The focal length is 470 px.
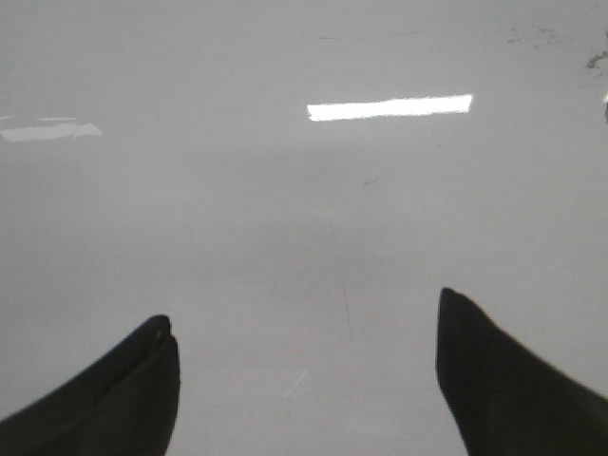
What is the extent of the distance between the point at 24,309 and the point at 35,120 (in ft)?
0.499

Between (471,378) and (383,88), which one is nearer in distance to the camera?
(471,378)

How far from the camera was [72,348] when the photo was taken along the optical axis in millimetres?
383

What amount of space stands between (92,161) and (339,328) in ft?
0.737

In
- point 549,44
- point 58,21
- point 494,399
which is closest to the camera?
point 494,399

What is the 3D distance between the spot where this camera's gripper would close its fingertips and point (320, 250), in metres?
0.227

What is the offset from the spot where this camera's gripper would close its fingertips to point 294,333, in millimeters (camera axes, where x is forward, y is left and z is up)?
(244, 8, -58)

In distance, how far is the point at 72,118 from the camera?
0.349 meters

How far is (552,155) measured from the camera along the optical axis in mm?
313

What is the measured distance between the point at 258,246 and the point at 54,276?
16.8 cm

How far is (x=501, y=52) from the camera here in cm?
30.4

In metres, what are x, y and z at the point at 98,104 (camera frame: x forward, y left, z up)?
(0.345, 0.148, 0.083)

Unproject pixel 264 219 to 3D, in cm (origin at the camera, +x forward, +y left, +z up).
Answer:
(34.4, 2.7, -0.2)

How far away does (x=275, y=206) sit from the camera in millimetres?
340

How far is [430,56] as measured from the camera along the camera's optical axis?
0.308 metres

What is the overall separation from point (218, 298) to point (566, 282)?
9.91 inches

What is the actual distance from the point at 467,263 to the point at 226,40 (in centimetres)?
22.9

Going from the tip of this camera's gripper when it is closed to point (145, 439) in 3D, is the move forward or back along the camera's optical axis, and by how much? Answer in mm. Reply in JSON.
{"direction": "back", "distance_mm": 22}

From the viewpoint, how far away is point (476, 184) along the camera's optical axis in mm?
321

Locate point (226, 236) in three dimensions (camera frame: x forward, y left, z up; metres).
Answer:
(0.351, 0.056, -0.014)

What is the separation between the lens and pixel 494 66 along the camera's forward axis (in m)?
0.306

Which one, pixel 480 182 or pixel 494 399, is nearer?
pixel 494 399

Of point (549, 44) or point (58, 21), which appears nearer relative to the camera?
point (549, 44)

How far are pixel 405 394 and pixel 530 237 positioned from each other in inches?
5.96

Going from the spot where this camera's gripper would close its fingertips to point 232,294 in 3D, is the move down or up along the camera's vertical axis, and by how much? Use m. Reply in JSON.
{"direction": "down", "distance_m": 0.028}

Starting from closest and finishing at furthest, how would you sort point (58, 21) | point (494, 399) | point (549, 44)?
point (494, 399), point (549, 44), point (58, 21)

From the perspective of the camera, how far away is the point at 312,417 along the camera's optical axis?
14.81 inches
